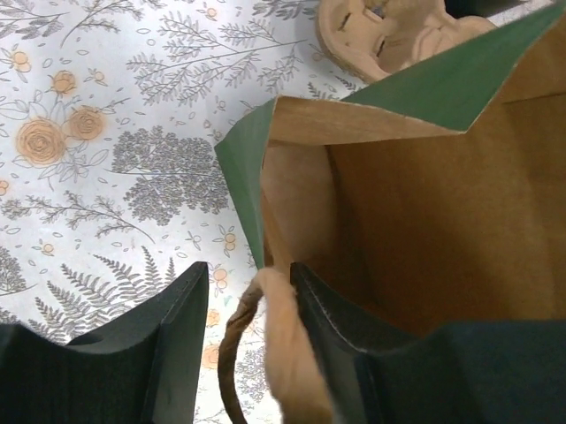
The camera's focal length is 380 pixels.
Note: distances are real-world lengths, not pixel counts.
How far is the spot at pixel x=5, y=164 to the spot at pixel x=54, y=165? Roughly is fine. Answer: roughly 39 mm
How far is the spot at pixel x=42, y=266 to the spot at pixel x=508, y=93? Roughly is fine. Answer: roughly 359 mm
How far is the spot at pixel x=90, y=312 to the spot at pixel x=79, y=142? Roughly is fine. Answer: roughly 155 mm
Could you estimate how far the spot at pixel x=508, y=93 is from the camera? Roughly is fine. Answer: roughly 149 mm
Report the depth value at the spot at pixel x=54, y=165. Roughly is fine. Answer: roughly 319 mm
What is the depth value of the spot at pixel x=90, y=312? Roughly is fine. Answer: roughly 337 mm
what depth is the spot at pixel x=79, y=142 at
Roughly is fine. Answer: roughly 323 mm
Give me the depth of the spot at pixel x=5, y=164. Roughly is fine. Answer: roughly 309 mm
